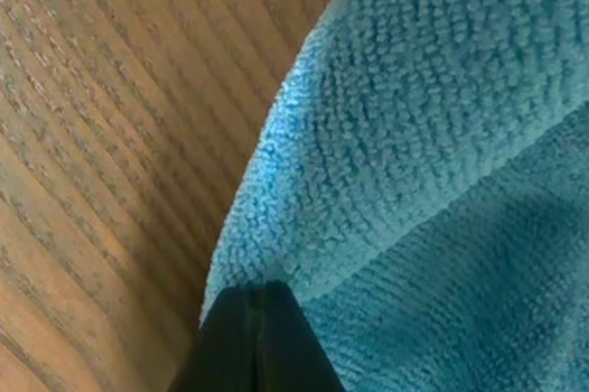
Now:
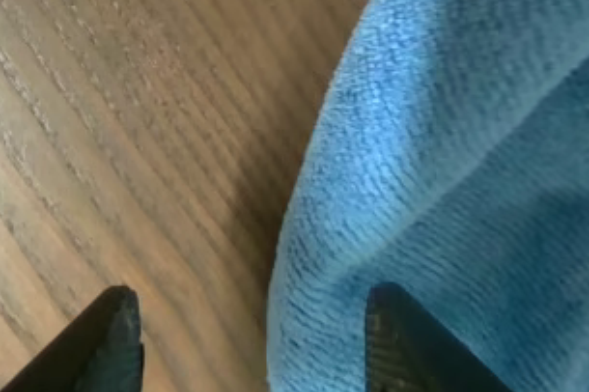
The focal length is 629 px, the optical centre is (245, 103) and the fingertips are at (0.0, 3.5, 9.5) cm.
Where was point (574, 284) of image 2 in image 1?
[545, 303]
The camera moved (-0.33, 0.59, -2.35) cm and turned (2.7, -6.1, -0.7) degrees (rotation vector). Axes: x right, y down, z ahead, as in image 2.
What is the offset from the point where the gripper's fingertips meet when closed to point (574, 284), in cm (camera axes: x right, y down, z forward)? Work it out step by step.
Same point in image 1: (545, 303)
Lens distortion: small
With the camera's turn undone = (545, 303) rotated by (-2.7, 6.1, 0.7) degrees = (635, 354)
Parallax in y = 354 - 284 = 70 px
Pixels from centre = 354 - 103 = 251 px
Depth = (focal length * move down - pixels from centre * move ahead) / parallax = (629 * 0.59 - 251 * (-2.35)) / 70 = (371.11 - (-589.85)) / 70 = 960.96 / 70 = 13.7 cm
Right of the camera = (x - centre x) * depth / focal length = (574 - 245) * 13.7 / 629 = 7.2 cm
Down from the camera = (y - centre y) * depth / focal length = (284 - 103) * 13.7 / 629 = 3.9 cm
Offset = (right, down, depth) - fingertips = (7.2, 3.9, 13.7) - (0.0, 3.5, 9.5) = (7.2, 0.4, 4.2) cm
Would closing now pinch that exact spot? no
